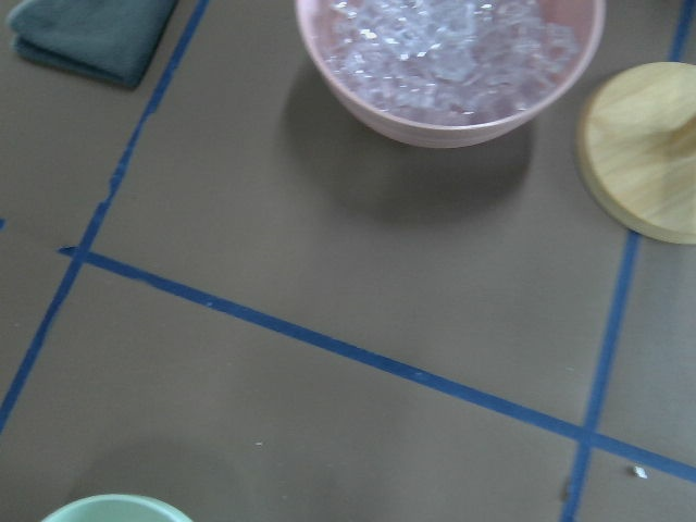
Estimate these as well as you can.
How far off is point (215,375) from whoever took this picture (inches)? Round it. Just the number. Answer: 15
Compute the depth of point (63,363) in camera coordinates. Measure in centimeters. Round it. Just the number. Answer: 38
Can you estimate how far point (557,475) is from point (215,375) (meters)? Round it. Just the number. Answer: 0.25
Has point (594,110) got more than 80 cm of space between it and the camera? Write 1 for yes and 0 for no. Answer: 0
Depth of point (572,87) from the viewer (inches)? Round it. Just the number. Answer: 16
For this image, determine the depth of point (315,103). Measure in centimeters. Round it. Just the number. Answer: 42
